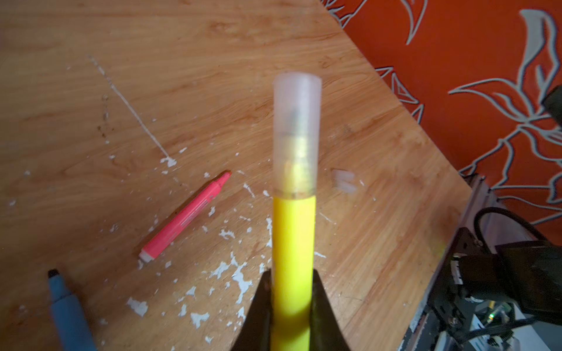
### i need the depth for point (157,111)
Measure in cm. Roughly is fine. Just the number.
26

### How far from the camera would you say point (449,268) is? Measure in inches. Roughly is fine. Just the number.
13

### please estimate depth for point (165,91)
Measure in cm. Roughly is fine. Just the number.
28

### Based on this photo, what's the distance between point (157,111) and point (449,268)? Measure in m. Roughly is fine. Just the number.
0.51

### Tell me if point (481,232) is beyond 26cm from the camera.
Yes

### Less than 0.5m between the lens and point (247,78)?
Yes

